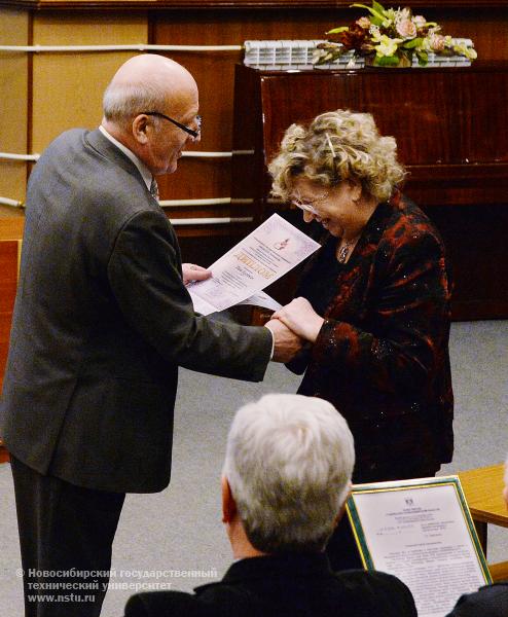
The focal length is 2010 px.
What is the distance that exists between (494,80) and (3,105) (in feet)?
8.66

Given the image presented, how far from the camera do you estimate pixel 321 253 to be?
5.03 m

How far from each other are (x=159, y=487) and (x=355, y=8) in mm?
7102

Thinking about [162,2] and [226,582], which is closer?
[226,582]

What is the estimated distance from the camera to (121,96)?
438 cm

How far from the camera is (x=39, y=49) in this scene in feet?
33.7

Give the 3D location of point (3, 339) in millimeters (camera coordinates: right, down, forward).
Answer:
(-979, 123, 7864)

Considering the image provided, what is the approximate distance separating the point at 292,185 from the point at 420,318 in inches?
18.5

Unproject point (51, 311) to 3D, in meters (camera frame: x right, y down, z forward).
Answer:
(-0.44, 0.01, 4.40)

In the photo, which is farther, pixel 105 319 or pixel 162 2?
pixel 162 2

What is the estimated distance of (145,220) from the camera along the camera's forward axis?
166 inches

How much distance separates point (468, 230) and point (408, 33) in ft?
4.91

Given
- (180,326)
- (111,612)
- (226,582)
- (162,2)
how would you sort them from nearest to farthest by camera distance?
(226,582)
(180,326)
(111,612)
(162,2)

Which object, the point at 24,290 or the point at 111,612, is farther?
the point at 111,612

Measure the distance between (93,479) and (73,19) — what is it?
6.21 metres

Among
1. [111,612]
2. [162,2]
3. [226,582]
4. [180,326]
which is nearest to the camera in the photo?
[226,582]

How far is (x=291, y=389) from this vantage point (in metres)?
9.63

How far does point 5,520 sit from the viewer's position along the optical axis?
706 centimetres

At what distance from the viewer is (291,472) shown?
9.46 feet

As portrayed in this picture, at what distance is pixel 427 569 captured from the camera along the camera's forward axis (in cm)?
419

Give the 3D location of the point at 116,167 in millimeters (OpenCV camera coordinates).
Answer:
(-299, -308, 4386)

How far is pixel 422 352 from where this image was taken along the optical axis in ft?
15.1

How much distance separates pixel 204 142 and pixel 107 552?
21.1 feet
